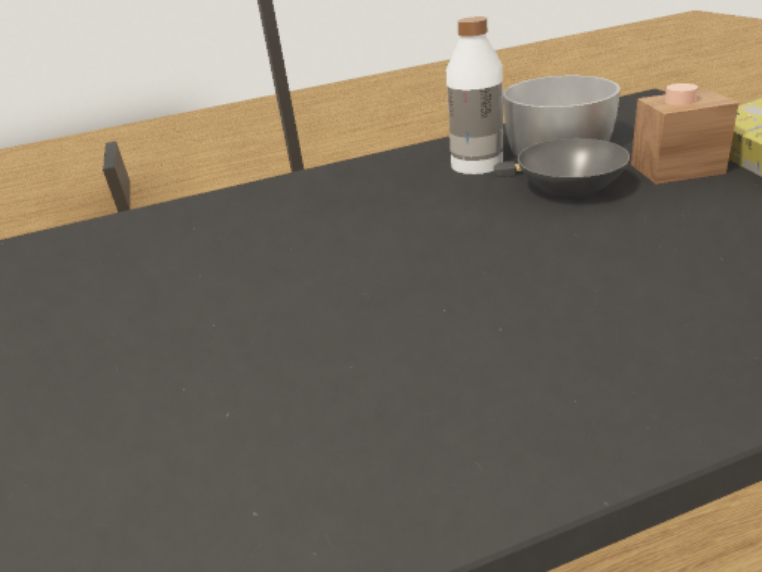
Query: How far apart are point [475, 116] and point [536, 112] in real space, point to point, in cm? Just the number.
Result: 6
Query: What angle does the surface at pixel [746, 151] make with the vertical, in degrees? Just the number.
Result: 11
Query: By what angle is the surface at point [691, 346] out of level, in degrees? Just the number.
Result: 0
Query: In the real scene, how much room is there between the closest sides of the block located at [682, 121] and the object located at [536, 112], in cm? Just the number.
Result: 3
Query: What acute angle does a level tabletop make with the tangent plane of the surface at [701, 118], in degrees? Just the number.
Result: 90
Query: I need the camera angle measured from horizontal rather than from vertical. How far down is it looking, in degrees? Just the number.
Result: 31
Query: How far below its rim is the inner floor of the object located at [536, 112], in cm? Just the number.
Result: 6
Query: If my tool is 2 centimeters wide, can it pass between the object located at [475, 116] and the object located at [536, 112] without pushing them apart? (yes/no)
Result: no
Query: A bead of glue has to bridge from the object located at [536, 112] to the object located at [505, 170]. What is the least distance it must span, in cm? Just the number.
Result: 2
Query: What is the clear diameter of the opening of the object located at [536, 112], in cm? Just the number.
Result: 12
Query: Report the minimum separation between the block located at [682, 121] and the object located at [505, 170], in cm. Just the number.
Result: 11
